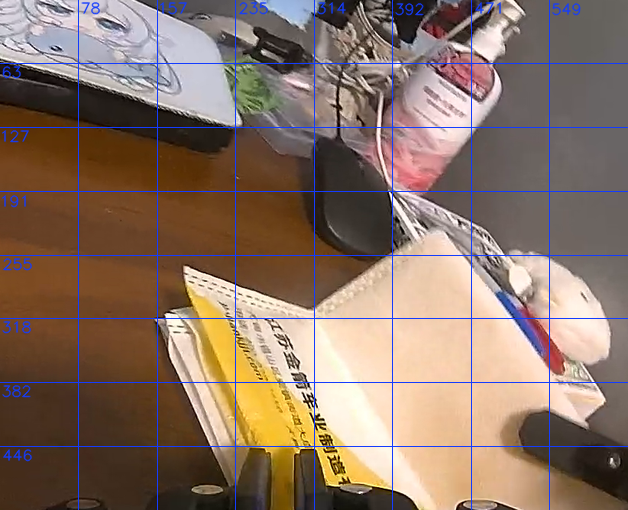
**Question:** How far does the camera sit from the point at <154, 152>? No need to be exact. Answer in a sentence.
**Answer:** The image puts the point at <154, 152> at a depth of 32 centimeters.

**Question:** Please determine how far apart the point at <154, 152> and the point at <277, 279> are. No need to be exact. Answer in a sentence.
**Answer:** A string stretched from the point at <154, 152> to the point at <277, 279> would measure 11 centimeters.

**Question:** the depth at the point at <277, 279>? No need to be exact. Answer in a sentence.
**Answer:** The point at <277, 279> is at a depth of 29 centimeters.

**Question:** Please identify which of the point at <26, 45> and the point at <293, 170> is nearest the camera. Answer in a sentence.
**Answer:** Weighing the point at <26, 45> against the point at <293, 170> for camera distance, the nearer is the point at <26, 45>.

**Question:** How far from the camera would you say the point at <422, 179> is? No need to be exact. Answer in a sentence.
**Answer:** The scene depth at the point at <422, 179> is 49 centimeters.

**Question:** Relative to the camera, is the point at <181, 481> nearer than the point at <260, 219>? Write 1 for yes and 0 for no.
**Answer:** 1

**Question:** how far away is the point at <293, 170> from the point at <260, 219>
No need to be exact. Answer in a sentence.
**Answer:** The distance of the point at <260, 219> from the point at <293, 170> is about 9 centimeters.

